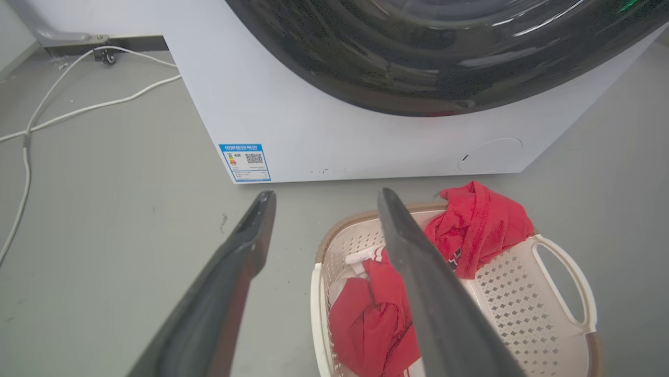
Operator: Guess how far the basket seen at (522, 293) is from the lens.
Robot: 357 mm
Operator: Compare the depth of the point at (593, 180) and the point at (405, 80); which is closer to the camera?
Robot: the point at (405, 80)
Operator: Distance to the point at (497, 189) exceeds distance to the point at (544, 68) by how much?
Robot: 259 mm
